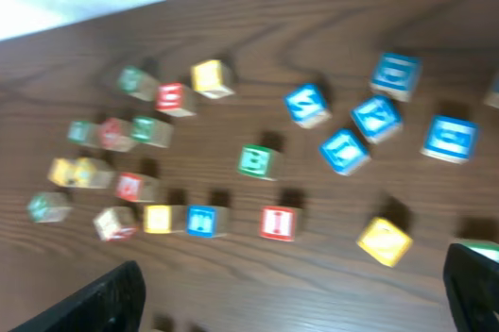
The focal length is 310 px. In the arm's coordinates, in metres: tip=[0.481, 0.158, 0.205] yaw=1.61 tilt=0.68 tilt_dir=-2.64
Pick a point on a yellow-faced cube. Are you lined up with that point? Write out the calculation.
Yellow-faced cube: pixel (385, 240)
Spot straight below the gripper: (361, 241)
Error right in the image ≈ 0.022 m
Error up in the image ≈ 0.003 m
Image right, in the arm's axes = (cos(yaw), sin(yaw)) = (cos(1.61), sin(1.61)) = (-0.039, 0.999)
Image up, in the arm's axes = (-sin(yaw), cos(yaw)) = (-0.999, -0.039)
Move = error right × image right + error up × image up = 0.022 × (-0.039, 0.999) + 0.003 × (-0.999, -0.039) = (-0.004, 0.022) m
New position = tip + move = (0.481, 0.158) + (-0.004, 0.022) = (0.477, 0.180) m
Distance to move = √((-0.004)² + 0.022²) = 0.022 m
Lined up (within 0.02 m)? 0.022 ≥ 0.02, so no
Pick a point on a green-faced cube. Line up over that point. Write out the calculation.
Green-faced cube: pixel (259, 161)
Spot straight below the gripper: (361, 241)
Error right in the image ≈ -0.091 m
Error up in the image ≈ 0.077 m
Image right, in the arm's axes = (cos(yaw), sin(yaw)) = (cos(1.61), sin(1.61)) = (-0.039, 0.999)
Image up, in the arm's axes = (-sin(yaw), cos(yaw)) = (-0.999, -0.039)
Move = error right × image right + error up × image up = -0.091 × (-0.039, 0.999) + 0.077 × (-0.999, -0.039) = (-0.073, -0.094) m
New position = tip + move = (0.481, 0.158) + (-0.073, -0.094) = (0.408, 0.064) m
Distance to move = √((-0.073)² + (-0.094)²) = 0.119 m
Lined up to begin with (within 0.02 m)? 0.119 ≥ 0.02, so no
